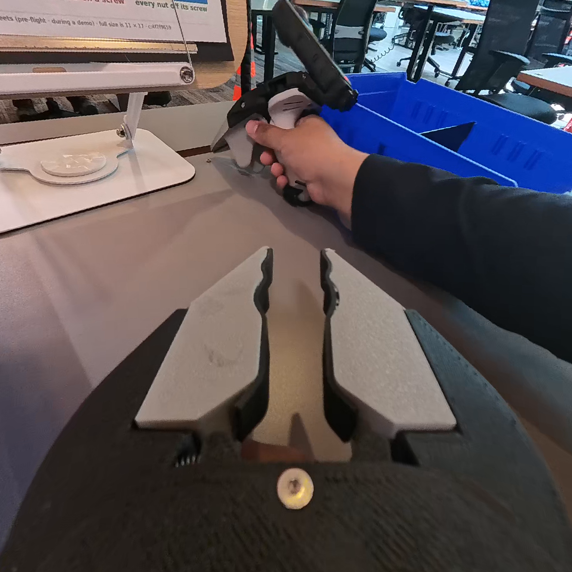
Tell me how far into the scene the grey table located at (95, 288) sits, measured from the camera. roughly 9.7 inches
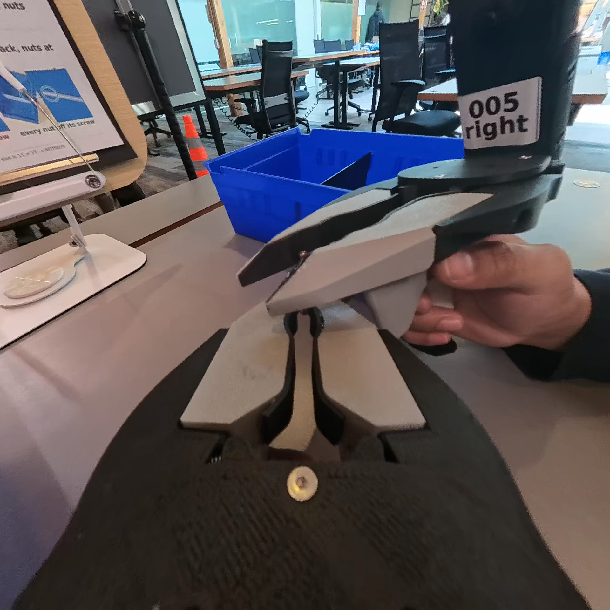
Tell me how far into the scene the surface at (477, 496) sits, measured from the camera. roughly 2.0 inches
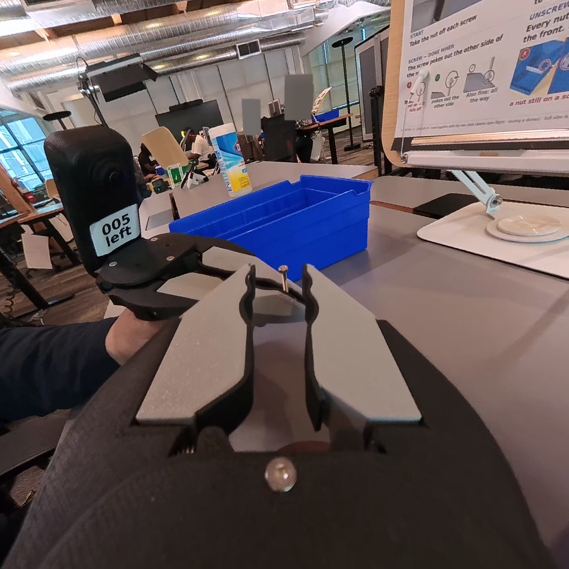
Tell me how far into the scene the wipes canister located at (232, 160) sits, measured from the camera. roughly 34.2 inches
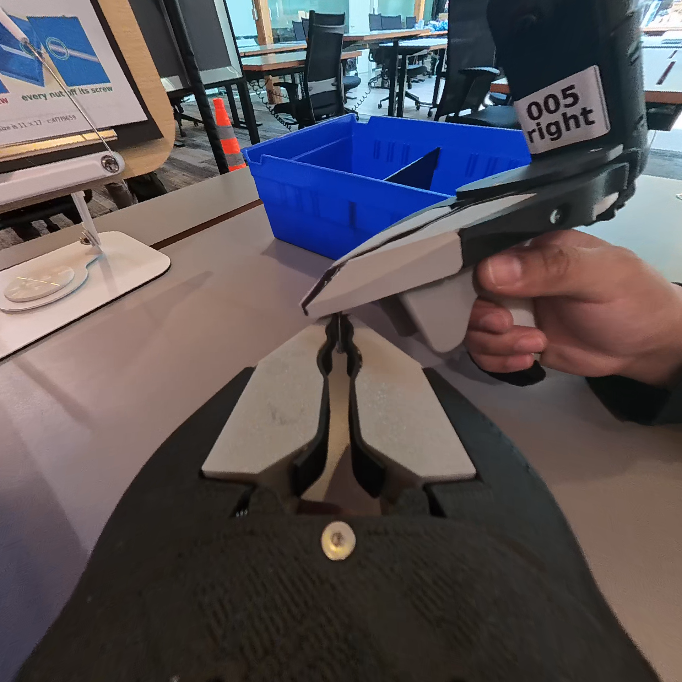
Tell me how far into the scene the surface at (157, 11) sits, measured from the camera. roughly 21.0 inches
